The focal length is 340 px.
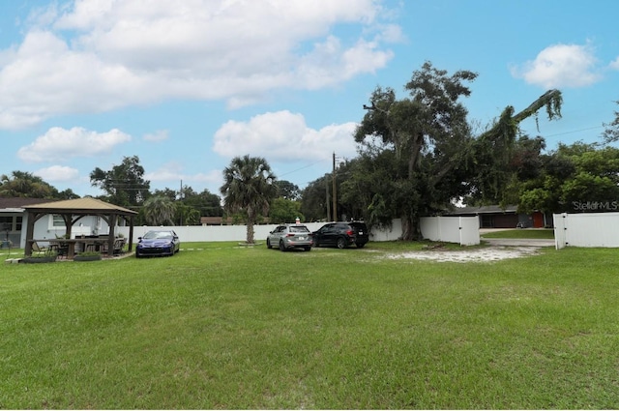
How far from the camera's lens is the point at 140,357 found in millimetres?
3836

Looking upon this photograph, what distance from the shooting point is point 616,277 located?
7949mm

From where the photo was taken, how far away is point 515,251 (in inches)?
588

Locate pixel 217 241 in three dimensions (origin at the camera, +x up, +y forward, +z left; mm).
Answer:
(-3385, 32125, 8737)

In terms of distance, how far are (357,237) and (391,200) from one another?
417 centimetres

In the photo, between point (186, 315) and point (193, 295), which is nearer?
point (186, 315)

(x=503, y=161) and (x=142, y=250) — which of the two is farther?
(x=503, y=161)

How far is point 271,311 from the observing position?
5.54 meters

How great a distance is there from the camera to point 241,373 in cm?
342

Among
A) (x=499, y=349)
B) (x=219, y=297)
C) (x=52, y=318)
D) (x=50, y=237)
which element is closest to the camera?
(x=499, y=349)

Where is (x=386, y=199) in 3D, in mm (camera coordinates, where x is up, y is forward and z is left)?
(377, 22062, -4995)

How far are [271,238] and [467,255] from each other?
10.9m

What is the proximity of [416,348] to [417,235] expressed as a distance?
19.8 metres

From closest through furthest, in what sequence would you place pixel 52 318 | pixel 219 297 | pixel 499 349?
pixel 499 349
pixel 52 318
pixel 219 297

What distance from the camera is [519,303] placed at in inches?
228

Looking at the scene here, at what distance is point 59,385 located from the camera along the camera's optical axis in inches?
127

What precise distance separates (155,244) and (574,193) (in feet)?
91.3

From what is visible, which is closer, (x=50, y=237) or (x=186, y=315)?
(x=186, y=315)

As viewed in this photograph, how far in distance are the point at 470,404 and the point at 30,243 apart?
1816cm

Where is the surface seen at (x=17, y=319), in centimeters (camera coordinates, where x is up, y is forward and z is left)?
(-176, 523, 449)

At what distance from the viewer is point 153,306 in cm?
599

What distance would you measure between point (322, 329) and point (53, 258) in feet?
48.7

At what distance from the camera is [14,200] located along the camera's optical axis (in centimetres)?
2577
